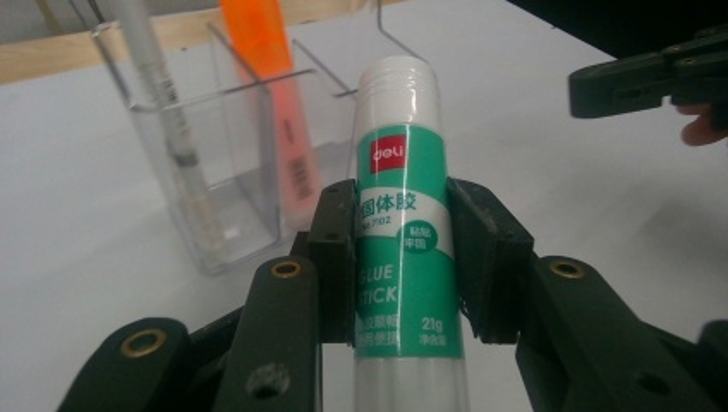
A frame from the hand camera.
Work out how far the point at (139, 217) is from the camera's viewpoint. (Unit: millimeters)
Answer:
Approximately 205 mm
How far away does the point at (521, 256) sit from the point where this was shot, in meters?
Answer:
Approximately 0.074 m
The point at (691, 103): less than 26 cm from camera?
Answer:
Yep
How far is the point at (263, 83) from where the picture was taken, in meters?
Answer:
Approximately 0.127 m
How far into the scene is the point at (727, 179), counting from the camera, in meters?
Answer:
Approximately 0.302 m
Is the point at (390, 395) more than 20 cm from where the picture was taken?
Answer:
Nope
